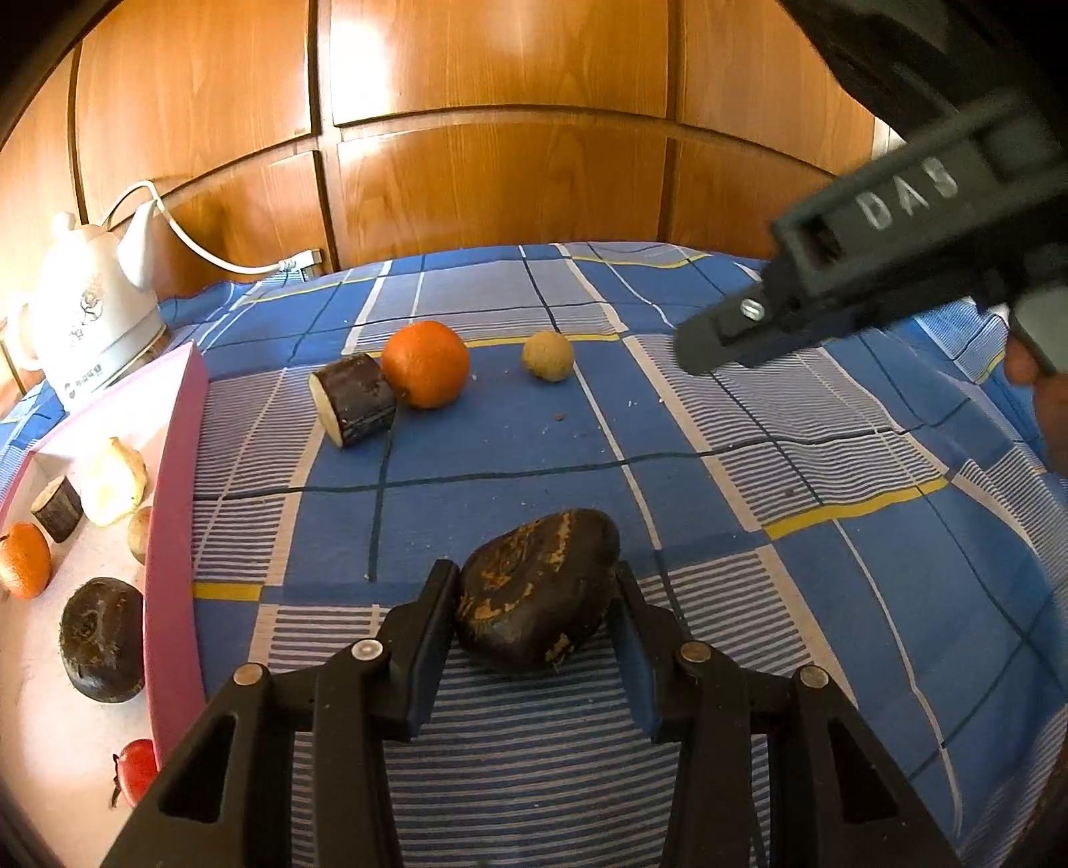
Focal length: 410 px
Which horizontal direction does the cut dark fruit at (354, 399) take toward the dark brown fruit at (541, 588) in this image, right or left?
right

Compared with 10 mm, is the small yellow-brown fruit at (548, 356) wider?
yes

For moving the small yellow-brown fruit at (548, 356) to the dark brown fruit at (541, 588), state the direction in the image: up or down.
down

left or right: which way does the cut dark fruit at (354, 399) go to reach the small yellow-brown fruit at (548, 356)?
right

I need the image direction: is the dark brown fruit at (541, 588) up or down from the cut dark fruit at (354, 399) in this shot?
down

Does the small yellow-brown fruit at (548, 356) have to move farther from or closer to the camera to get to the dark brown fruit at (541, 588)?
closer

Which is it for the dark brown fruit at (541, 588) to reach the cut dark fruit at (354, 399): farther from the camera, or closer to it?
farther

